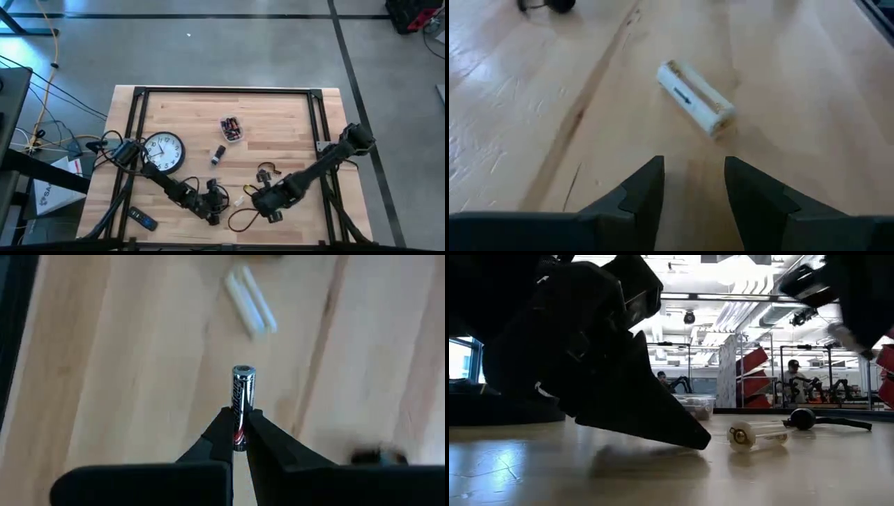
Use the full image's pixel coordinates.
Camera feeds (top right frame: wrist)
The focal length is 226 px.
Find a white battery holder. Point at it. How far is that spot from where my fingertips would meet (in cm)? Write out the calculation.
Where the fingertips would meet: pixel (694, 166), depth ≈ 11.0 cm
White battery holder: pixel (696, 105), depth ≈ 12.0 cm
Forward = object depth - fingertip depth = 12.0 - 11.0 = 1.0 cm
Right of the fingertips ≈ 0.2 cm
Down from the fingertips ≈ -3.0 cm
Total distance = √(forward² + right² + down²) = √(1.0² + 0.2² + (-3.0)²) = 3.2 cm
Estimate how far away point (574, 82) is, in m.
0.149
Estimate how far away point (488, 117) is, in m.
0.128
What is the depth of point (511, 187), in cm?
10.4
